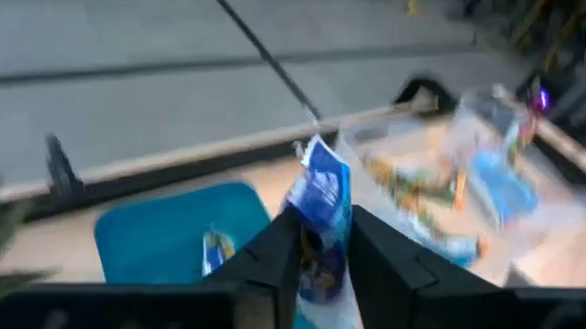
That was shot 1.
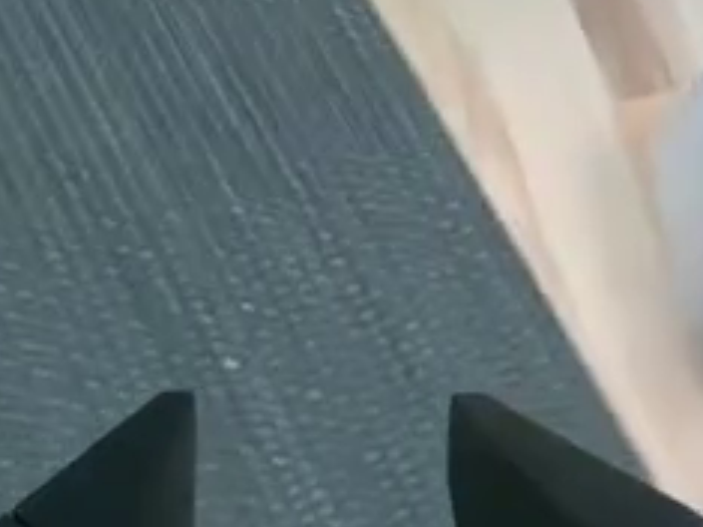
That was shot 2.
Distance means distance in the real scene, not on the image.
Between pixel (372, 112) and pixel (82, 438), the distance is 0.16 m.
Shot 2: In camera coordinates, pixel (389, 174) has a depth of 0.36 m.
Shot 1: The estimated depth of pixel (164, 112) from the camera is 1.62 m.
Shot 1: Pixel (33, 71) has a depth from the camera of 1.57 m.
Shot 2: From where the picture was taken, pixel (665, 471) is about 0.35 m away.
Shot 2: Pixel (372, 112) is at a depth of 0.36 m.
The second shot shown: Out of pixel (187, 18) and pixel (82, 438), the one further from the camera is pixel (187, 18).
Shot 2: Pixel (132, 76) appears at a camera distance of 0.34 m.
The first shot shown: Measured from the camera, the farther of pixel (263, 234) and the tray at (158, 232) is the tray at (158, 232).
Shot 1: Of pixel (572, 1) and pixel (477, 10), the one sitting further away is pixel (477, 10).
